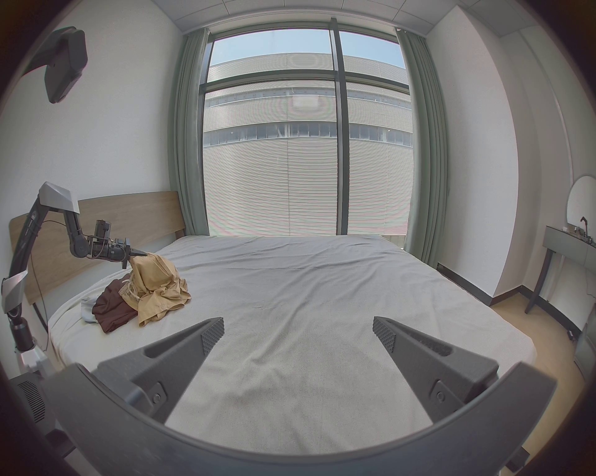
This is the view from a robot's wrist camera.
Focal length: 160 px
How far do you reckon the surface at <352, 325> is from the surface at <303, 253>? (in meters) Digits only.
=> 0.638
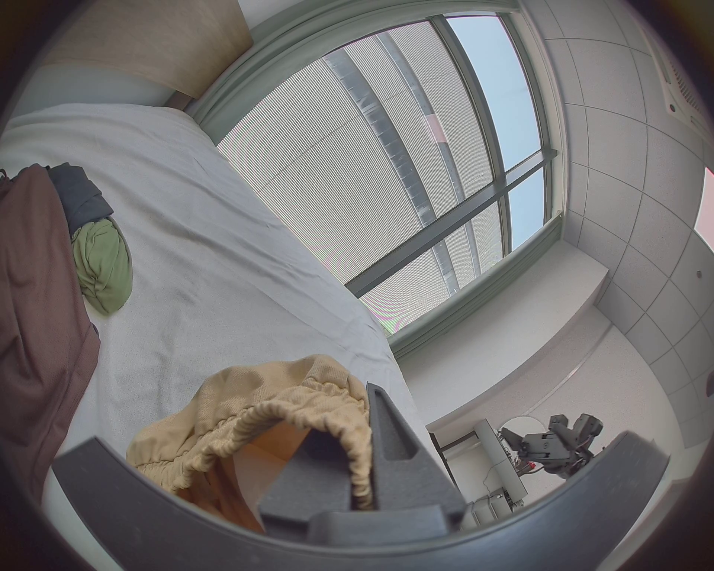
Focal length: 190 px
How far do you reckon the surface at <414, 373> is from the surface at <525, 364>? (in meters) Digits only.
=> 1.207
